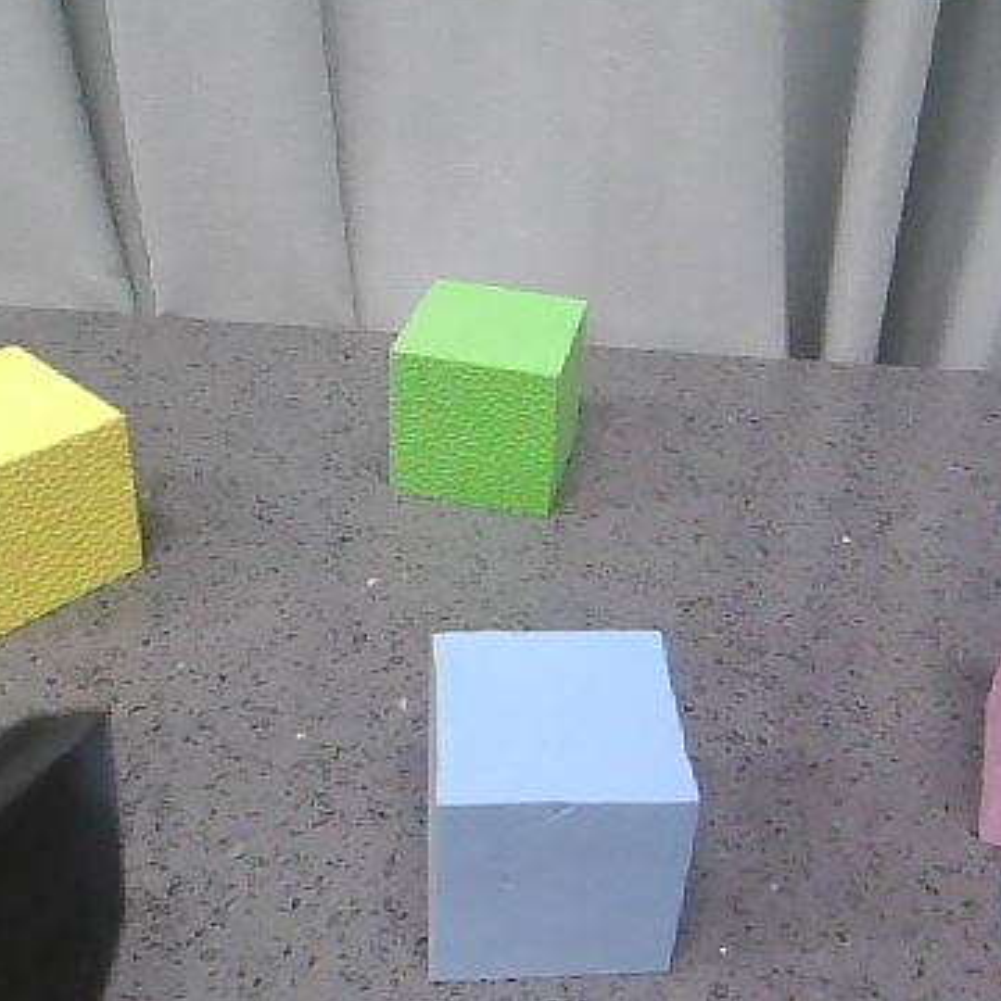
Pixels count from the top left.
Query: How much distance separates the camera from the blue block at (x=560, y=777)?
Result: It's roughly 31 cm from the lens.
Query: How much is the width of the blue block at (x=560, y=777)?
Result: 6 cm, roughly.
